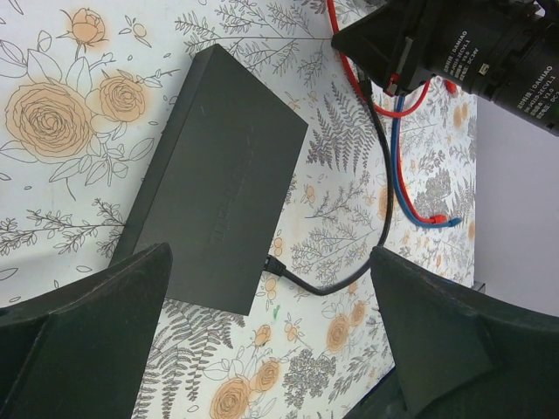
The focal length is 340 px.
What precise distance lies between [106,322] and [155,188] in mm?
112

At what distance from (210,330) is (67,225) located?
0.12 metres

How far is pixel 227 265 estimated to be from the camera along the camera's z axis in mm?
231

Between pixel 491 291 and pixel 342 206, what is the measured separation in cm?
59.4

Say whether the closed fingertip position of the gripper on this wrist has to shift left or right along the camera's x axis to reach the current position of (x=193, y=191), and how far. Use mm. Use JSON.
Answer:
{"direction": "left", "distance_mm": 47}

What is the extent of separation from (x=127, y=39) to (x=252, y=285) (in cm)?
17.7

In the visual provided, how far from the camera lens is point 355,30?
0.29 metres

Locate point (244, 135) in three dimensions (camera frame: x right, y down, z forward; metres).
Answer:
(-0.019, -0.052, 0.233)

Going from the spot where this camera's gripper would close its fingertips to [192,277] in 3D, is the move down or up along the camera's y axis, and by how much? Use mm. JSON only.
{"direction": "down", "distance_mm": 22}

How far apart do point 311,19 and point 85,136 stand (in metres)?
0.23

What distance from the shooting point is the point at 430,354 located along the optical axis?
0.09m

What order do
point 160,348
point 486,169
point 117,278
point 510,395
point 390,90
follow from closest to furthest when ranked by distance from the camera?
point 510,395 < point 117,278 < point 160,348 < point 390,90 < point 486,169

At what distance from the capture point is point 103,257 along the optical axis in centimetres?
19.9

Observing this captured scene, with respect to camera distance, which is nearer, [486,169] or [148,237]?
[148,237]

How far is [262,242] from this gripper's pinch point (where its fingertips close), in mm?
103

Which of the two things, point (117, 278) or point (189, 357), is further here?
point (189, 357)

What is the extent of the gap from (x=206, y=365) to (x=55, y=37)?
229 millimetres

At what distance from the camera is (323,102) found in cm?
33.1

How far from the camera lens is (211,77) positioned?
0.21 m

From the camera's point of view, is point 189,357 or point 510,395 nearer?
point 510,395

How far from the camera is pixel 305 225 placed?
324mm

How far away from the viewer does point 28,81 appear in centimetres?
16.9

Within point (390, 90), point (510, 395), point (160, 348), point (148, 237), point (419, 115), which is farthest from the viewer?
point (419, 115)

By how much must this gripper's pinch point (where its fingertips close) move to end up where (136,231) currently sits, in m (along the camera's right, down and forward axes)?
(-0.075, -0.007, 0.042)

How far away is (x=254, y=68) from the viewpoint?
0.27 m

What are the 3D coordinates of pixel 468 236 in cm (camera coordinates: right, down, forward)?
(38.8, 4.6, 67.3)

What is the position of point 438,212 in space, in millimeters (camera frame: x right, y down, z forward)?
(268, 0, 553)
